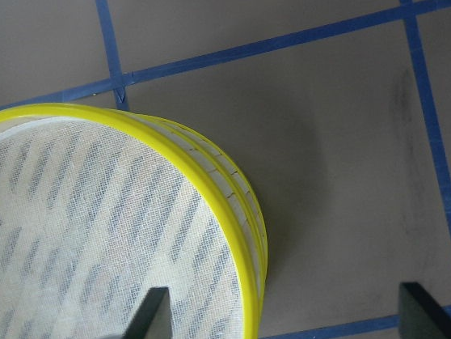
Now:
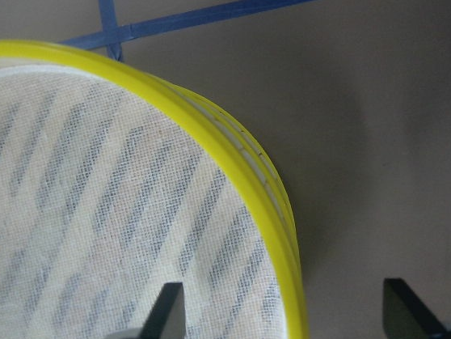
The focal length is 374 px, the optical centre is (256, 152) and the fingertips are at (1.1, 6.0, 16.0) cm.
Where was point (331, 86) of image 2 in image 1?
[291, 116]
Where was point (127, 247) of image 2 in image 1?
[133, 244]
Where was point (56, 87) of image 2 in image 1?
[80, 130]
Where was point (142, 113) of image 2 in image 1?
[142, 147]
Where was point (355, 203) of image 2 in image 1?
[313, 208]
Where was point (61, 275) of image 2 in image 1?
[85, 265]
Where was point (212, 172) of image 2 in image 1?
[192, 188]
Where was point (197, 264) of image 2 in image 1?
[184, 254]
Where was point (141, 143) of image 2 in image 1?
[141, 168]
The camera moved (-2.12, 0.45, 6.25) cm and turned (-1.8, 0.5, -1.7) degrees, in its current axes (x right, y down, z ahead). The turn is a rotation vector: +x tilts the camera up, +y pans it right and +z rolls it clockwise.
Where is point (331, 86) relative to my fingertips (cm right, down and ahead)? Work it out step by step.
In image 1: (291, 116)
Lens distortion: small
With the camera's turn undone = (291, 116) rotated by (1.8, -0.5, 1.7) degrees = (289, 105)
Shift in x = 289 - 331 = -42 px
Pixels from centre = 289 - 256 = 33 px
Depth = (focal length * move right - pixels from centre * move ahead) / shift = (374 * (-2.12) - 33 * 6.25) / (-42) = (-792.88 - 206.25) / (-42) = -999.13 / (-42) = 23.8 cm
Right of the camera = (x - centre x) * depth / focal length = (331 - 256) * 23.8 / 374 = 4.8 cm
Down from the camera = (y - centre y) * depth / focal length = (86 - 152) * 23.8 / 374 = -4.2 cm
Offset = (right, down, depth) - fingertips = (4.8, -4.2, 23.8) - (1.1, 6.0, 16.0) = (3.7, -10.2, 7.8) cm
Between the fingers? no
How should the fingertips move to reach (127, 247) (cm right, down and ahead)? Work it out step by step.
In image 1: (133, 244)
Lens distortion: small
With the camera's turn undone = (133, 244) rotated by (1.8, -0.5, 1.7) degrees = (128, 228)
Shift in y = 228 - 247 = -19 px
Pixels from centre = 228 - 152 = 76 px
Depth = (focal length * move down - pixels from centre * move ahead) / shift = (374 * 0.45 - 76 * 6.25) / (-19) = (168.3 - 475) / (-19) = -306.7 / (-19) = 16.1 cm
Right of the camera = (x - centre x) * depth / focal length = (127 - 256) * 16.1 / 374 = -5.6 cm
Down from the camera = (y - centre y) * depth / focal length = (247 - 152) * 16.1 / 374 = 4.1 cm
Offset = (right, down, depth) - fingertips = (-5.6, 4.1, 16.1) - (1.1, 6.0, 16.0) = (-6.7, -1.9, 0.1) cm
Between the fingers? no
